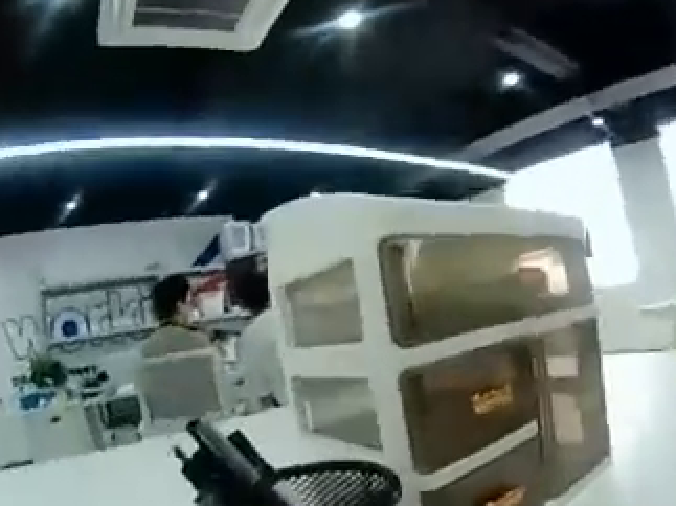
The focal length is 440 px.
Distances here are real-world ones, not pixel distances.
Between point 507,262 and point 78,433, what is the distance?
28.74 inches

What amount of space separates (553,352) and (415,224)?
5.48 inches

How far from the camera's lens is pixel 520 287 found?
261 millimetres

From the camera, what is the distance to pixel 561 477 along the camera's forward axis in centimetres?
23.0

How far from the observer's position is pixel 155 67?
8.585ft

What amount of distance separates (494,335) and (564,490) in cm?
11.0

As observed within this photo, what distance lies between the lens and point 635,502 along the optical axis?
0.179m

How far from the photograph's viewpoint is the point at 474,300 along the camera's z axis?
240 mm

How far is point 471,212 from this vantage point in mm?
250

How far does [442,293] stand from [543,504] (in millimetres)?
142

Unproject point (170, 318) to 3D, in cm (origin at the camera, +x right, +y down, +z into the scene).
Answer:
(-78.9, 27.4, 194.7)

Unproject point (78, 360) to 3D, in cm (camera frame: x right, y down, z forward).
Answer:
(-152.2, 52.6, 217.4)

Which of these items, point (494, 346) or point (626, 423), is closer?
point (494, 346)

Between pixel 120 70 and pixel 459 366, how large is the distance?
10.149 ft

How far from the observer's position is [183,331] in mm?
1905

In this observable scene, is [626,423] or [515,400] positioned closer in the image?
[515,400]

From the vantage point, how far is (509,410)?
0.241 m

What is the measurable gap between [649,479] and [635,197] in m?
3.861

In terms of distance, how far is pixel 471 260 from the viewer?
24.3cm

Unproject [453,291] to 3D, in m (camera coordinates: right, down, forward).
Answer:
(0.062, 0.021, 0.234)
